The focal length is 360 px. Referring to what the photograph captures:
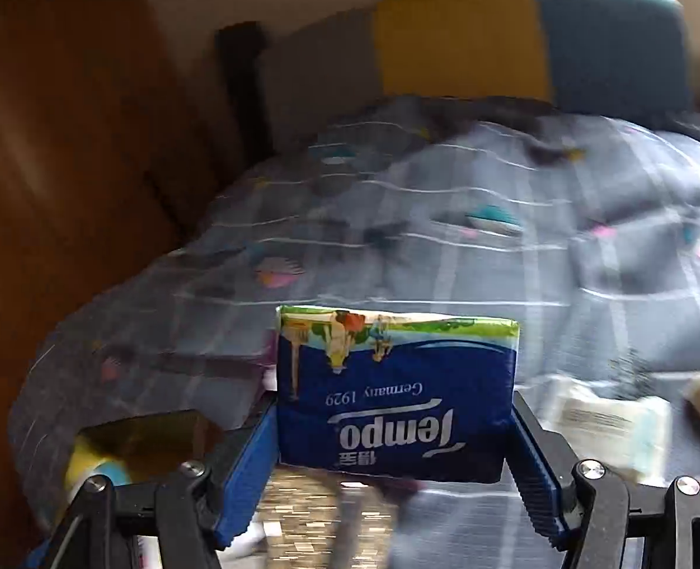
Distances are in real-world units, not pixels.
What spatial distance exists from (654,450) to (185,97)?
66.18 inches

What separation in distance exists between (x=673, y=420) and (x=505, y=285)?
0.247 metres

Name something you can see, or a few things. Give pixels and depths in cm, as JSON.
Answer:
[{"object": "blue Tempo tissue pack", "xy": [393, 394], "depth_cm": 9.3}]

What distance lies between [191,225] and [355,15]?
3.202 ft

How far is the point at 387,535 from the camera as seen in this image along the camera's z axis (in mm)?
211

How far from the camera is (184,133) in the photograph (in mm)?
1260

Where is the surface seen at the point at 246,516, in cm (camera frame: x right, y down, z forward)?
(-2.6, 5.4, 7.0)

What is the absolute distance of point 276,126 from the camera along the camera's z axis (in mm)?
963

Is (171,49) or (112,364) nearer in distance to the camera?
(112,364)

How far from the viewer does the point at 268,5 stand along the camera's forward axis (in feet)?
3.016

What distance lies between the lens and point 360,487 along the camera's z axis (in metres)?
0.191

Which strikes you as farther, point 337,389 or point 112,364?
point 112,364

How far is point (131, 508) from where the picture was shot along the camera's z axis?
0.192ft

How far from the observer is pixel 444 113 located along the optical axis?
0.726m

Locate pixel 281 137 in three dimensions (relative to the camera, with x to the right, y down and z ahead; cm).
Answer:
(-20.6, -42.6, 97.6)

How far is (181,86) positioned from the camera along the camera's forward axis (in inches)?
48.06

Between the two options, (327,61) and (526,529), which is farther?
(327,61)

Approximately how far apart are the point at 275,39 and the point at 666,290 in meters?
1.271
